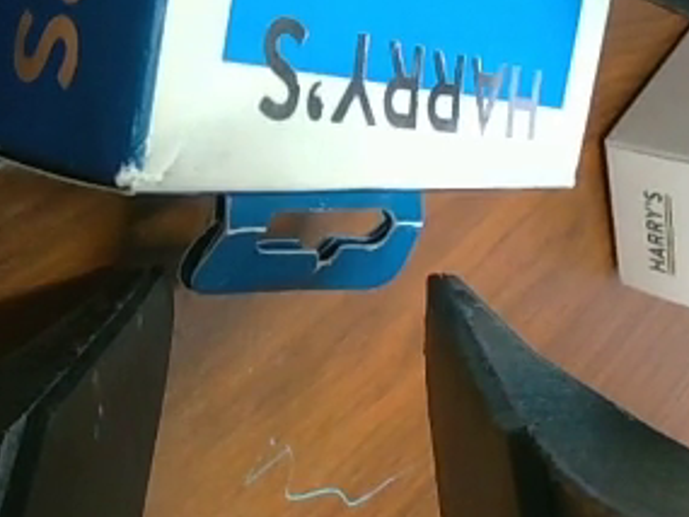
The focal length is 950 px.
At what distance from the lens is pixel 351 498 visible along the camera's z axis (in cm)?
21.8

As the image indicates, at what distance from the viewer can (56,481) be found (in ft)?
0.303

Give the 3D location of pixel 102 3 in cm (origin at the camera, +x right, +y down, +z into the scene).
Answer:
(-2.7, -2.9, 10.4)

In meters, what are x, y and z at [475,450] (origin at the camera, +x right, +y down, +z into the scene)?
(0.013, 0.019, 0.100)

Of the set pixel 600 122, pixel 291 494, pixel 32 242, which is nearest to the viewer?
pixel 32 242

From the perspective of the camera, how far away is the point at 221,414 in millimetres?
177

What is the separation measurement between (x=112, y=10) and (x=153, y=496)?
0.095 meters

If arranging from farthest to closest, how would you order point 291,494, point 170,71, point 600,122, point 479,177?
point 600,122
point 291,494
point 479,177
point 170,71

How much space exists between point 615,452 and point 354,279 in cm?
8.2

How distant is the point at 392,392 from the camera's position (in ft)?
0.720

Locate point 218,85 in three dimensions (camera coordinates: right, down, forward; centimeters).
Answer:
(-1.5, -2.1, 11.0)

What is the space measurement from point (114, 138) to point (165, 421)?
7.5cm

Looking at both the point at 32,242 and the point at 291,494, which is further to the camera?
the point at 291,494

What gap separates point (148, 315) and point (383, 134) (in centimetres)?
4.2

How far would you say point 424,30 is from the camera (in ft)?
0.447

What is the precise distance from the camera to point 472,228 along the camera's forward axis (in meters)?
0.228

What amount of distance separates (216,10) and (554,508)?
0.066 m

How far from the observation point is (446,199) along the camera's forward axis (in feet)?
0.711

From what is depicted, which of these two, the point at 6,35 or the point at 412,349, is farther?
the point at 412,349

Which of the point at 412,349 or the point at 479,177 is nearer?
the point at 479,177

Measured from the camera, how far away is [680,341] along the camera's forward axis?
37.2 cm

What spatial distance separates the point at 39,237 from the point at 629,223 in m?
0.193

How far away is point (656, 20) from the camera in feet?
0.918
